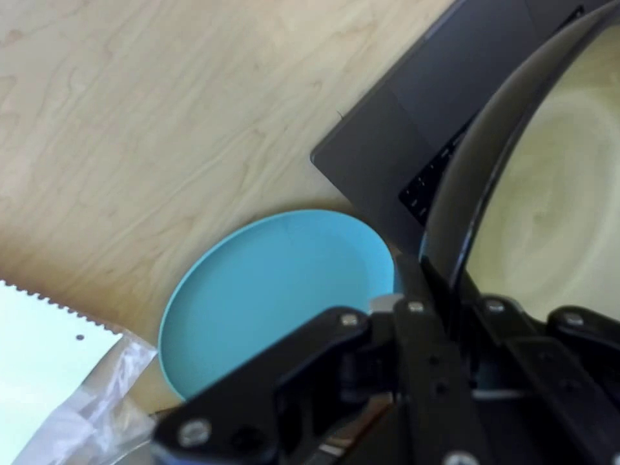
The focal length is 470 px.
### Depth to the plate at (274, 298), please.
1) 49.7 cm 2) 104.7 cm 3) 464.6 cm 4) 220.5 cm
1) 49.7 cm

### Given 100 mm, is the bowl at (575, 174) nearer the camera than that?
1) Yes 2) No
2) No

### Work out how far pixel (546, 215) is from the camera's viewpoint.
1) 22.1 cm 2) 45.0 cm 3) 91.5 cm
1) 22.1 cm

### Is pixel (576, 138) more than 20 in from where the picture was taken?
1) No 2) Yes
1) No

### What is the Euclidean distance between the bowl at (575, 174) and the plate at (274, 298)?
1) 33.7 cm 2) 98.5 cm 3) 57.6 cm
1) 33.7 cm

